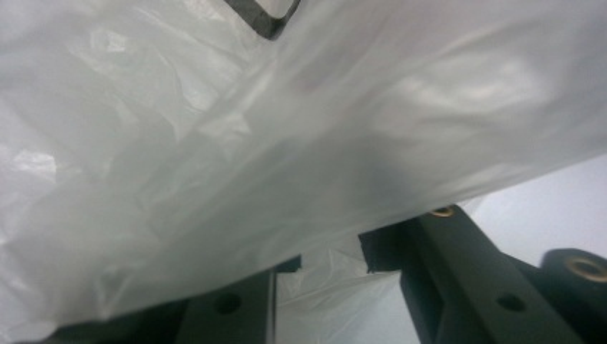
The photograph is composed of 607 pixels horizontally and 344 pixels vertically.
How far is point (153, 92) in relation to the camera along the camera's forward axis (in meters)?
0.159

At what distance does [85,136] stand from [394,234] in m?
0.147

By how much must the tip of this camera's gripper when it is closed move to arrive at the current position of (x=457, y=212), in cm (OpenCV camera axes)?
(3.5, 1.5, -2.7)

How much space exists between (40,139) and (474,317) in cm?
17.8

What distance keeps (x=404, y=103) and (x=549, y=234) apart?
0.093 m

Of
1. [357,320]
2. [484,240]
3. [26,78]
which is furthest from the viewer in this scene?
[26,78]

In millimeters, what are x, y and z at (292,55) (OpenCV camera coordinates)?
(-6, -64, 169)

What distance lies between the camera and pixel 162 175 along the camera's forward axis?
0.481ft

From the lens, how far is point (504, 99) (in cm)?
18.3

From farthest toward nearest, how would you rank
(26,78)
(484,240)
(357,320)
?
(26,78), (357,320), (484,240)

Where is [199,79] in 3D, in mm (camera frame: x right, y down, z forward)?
(-55, -49, 163)

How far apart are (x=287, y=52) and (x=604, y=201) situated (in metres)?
0.187

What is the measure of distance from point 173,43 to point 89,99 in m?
0.051

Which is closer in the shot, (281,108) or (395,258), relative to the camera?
(395,258)

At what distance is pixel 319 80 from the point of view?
167 millimetres

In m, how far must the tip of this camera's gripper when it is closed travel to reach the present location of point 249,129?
0.062

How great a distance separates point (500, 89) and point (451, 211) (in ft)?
0.479

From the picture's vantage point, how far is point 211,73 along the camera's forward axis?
16.4 centimetres

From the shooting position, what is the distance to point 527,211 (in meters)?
0.148

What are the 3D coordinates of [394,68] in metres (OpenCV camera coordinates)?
(0.051, -0.058, 0.174)

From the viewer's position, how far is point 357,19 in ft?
0.578

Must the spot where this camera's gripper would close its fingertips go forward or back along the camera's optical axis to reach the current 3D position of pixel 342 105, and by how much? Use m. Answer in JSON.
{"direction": "forward", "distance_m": 0.055}

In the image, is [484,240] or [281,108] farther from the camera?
[281,108]

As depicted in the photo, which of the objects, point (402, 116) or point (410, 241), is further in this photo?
point (402, 116)

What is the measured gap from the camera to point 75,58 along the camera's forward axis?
6.13 inches

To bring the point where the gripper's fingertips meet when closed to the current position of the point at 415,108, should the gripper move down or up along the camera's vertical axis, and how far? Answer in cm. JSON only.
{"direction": "up", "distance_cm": 3.0}

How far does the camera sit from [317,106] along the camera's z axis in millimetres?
162
